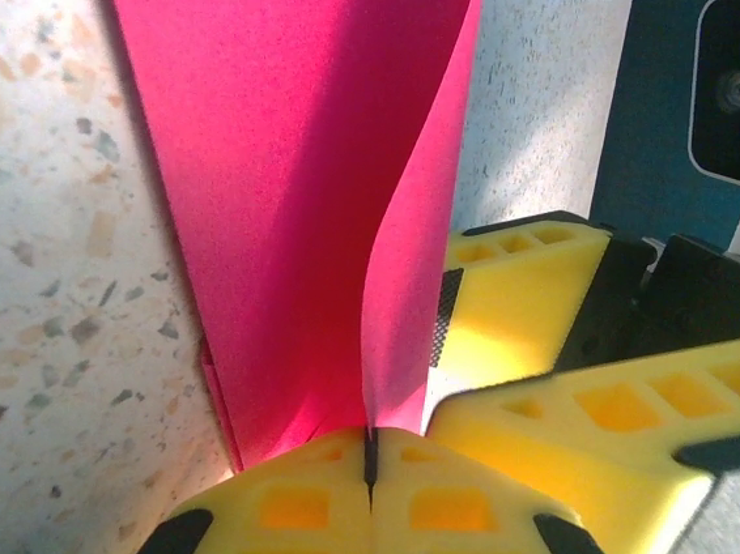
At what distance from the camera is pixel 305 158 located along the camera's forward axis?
83mm

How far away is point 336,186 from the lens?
3.61 inches

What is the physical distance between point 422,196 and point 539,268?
0.174ft

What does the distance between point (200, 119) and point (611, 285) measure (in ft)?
0.397

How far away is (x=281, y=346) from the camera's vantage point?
0.092 metres

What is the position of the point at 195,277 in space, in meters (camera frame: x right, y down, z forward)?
(-0.024, 0.000, 0.071)

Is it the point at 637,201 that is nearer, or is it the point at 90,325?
the point at 90,325

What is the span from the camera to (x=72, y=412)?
61mm

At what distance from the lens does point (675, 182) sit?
567 mm

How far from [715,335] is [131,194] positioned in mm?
133

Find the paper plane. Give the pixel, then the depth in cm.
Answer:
(288,152), 8.0 cm

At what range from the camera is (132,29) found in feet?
0.177

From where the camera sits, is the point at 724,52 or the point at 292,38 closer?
the point at 292,38

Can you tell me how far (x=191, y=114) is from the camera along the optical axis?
2.48 inches

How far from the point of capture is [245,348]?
0.083 m

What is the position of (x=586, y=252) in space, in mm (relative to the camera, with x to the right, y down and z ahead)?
(58, -6, 136)

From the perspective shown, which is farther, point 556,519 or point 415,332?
point 415,332

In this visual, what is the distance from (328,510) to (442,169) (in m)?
0.064
